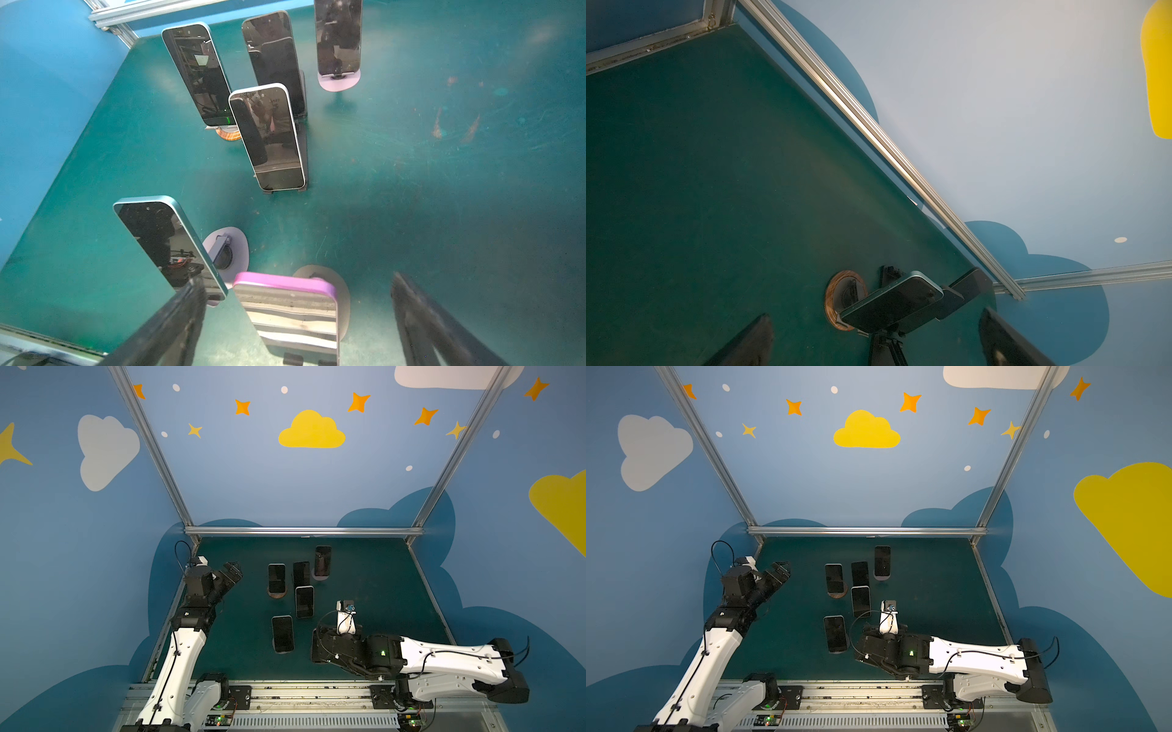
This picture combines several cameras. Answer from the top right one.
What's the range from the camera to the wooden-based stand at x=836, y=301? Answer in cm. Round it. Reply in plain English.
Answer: Around 34 centimeters.
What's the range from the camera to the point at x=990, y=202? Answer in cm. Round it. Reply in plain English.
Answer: Around 59 centimeters.
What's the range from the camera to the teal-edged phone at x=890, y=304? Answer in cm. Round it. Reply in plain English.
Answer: Around 28 centimeters.
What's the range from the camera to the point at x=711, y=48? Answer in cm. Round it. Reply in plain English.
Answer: Around 35 centimeters.
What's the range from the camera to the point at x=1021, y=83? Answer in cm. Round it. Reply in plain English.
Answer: Around 37 centimeters.
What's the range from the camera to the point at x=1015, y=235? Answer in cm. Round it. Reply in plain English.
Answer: Around 66 centimeters.
